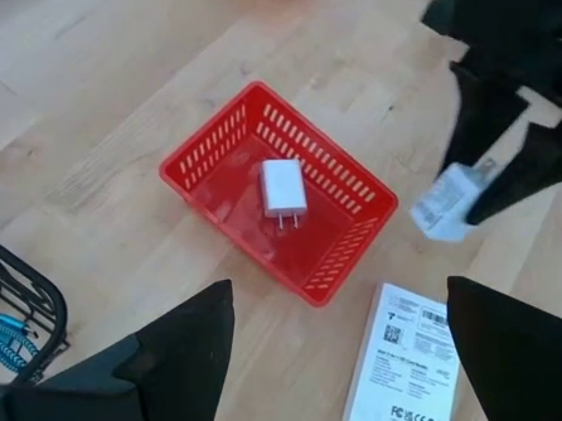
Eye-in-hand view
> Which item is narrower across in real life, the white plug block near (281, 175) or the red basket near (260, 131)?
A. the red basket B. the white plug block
B.
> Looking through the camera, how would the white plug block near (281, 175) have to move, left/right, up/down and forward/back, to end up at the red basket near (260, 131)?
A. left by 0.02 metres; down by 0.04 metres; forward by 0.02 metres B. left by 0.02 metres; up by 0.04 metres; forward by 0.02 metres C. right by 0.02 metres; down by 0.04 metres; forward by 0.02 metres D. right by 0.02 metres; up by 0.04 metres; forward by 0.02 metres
B.
